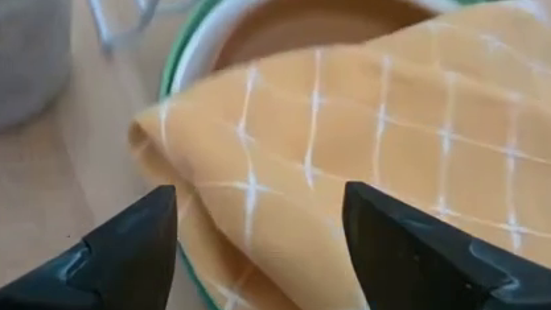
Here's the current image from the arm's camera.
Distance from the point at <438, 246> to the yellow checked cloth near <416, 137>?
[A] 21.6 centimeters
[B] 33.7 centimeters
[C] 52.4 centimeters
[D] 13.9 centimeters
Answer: [D]
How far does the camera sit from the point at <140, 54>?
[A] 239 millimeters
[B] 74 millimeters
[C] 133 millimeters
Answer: [A]
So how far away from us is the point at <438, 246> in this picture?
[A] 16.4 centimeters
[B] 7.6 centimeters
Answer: [B]
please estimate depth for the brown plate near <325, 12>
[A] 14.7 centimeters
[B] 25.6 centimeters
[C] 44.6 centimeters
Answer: [B]
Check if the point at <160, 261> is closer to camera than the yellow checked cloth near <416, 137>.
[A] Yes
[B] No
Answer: [A]
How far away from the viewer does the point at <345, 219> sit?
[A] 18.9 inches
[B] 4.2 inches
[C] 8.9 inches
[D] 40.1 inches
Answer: [B]
